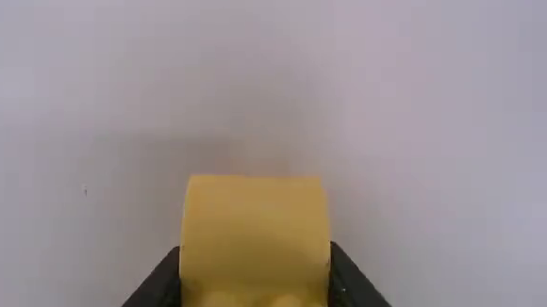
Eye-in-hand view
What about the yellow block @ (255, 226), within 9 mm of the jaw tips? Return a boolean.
false
